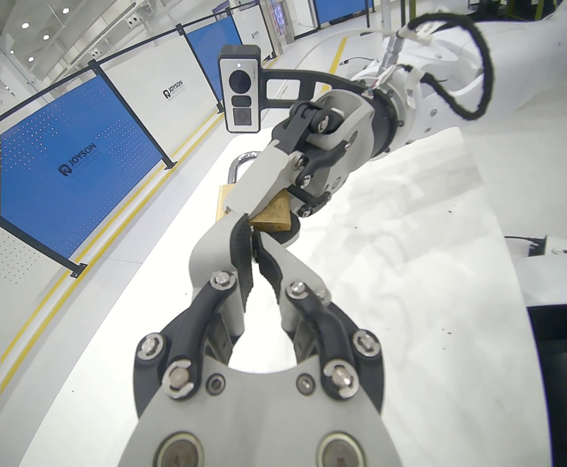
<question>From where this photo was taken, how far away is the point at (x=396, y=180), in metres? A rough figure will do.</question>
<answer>About 0.3 metres.</answer>
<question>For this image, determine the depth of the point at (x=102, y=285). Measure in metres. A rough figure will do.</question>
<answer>About 1.5 metres.</answer>
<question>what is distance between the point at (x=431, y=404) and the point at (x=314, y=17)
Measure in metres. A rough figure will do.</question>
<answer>About 6.1 metres.</answer>
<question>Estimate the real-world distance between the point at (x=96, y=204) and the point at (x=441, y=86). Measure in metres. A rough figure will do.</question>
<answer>About 2.4 metres.</answer>
